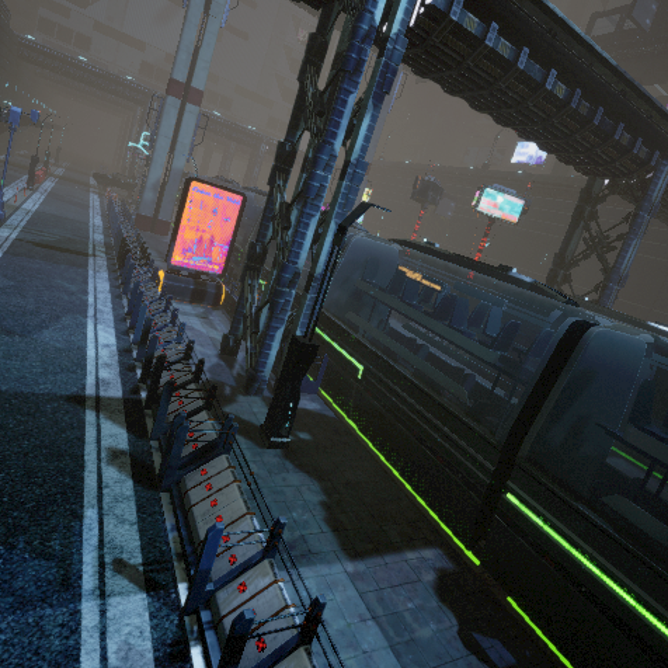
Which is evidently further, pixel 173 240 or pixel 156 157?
pixel 156 157

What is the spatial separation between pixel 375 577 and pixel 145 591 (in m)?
3.42

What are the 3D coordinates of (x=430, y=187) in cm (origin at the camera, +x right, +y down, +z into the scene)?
(631, -967, 2850)

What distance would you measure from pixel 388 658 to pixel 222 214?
2626 centimetres

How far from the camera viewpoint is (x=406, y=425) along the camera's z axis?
10.4 meters

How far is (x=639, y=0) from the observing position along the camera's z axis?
2867 cm

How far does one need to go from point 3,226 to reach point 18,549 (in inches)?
790

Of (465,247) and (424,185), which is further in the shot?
(465,247)

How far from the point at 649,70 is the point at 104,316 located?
41.4 metres

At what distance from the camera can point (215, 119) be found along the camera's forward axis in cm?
5375

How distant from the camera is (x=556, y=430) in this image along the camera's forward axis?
26.1 ft

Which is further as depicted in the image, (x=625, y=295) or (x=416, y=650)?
(x=625, y=295)

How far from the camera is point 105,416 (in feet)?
30.5

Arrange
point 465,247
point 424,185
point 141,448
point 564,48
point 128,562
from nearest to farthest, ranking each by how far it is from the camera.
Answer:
point 128,562, point 141,448, point 564,48, point 424,185, point 465,247

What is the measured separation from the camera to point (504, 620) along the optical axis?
24.3ft

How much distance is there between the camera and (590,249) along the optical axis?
1860 cm

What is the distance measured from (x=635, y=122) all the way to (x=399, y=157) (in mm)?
66348

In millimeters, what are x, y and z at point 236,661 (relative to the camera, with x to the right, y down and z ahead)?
(-951, 3206, 4724)

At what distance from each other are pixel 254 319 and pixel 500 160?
5801cm

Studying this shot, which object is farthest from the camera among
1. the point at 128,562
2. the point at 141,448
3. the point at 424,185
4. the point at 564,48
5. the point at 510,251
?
the point at 510,251

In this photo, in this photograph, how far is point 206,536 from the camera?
5.56 m

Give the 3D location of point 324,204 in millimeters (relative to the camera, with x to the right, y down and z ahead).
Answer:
(-765, -11738, 39394)

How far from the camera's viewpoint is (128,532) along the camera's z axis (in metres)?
6.79
